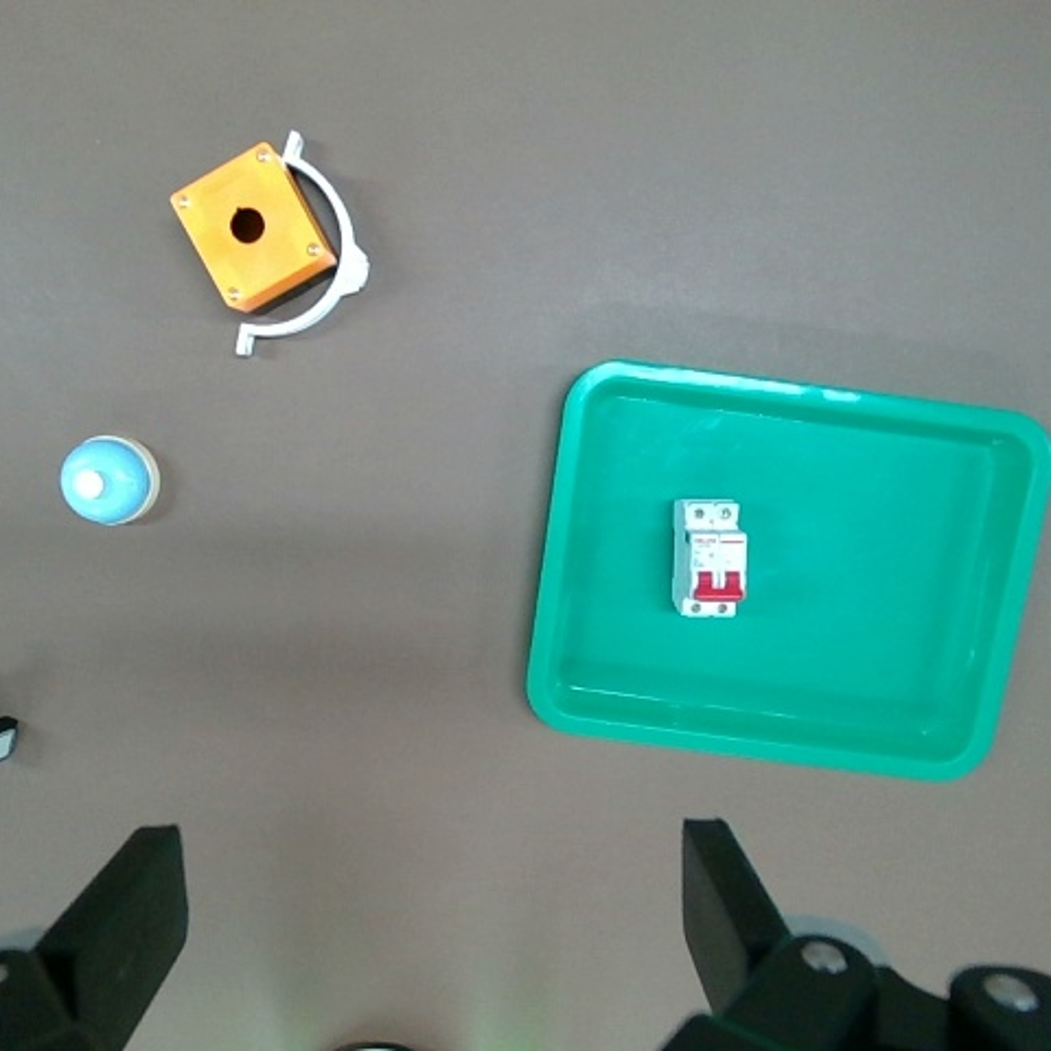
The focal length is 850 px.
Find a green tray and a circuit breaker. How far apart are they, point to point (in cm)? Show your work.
Green tray: at (966, 723), depth ≈ 59.7 cm
Circuit breaker: at (710, 559), depth ≈ 54.4 cm
Offset across the image ≈ 23.0 cm
Depth offset = 59.7 - 54.4 = 5.3 cm
Straight-line distance = sqrt(offset across the image^2 + depth offset^2) = sqrt(23.0^2 + 5.3^2) = 23.6 cm
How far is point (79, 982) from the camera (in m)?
0.113
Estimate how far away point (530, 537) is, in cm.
61.2
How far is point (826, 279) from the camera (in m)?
0.578
